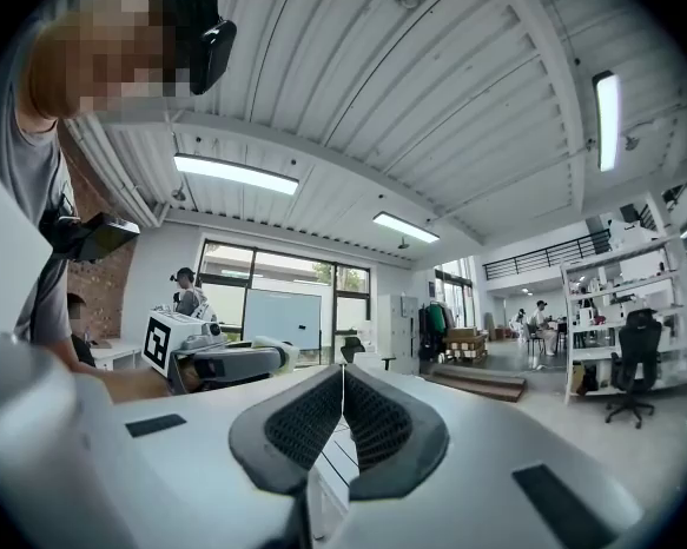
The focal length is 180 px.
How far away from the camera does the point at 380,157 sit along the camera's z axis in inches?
65.23

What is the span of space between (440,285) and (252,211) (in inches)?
214.01

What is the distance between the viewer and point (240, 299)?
9.683ft

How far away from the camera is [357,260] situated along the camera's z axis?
13.524 feet

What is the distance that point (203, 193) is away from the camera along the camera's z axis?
203.4cm

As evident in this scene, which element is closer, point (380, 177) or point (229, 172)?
point (229, 172)

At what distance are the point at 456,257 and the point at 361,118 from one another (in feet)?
11.32

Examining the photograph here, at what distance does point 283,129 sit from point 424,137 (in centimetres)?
130.7

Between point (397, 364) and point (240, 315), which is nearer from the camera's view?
point (240, 315)

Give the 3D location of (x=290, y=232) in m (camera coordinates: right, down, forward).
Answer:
(-0.982, -0.780, 3.193)

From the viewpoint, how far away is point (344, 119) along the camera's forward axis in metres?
1.26

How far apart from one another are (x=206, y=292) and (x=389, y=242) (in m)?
3.65

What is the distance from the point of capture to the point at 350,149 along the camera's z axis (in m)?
1.57

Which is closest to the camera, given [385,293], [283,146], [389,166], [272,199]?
[283,146]

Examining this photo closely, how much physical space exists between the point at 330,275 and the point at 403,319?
1852mm

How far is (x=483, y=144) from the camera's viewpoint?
1.28 metres

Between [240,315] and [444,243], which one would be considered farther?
[444,243]

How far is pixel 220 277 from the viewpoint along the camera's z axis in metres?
2.81

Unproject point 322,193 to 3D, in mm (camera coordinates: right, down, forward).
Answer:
(-279, -1075, 2251)

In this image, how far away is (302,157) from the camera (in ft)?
4.86

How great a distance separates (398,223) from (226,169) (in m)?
1.98

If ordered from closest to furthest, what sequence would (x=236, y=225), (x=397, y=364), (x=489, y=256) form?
(x=236, y=225) < (x=397, y=364) < (x=489, y=256)

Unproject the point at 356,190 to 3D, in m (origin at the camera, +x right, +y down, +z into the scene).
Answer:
(0.167, -1.082, 2.170)
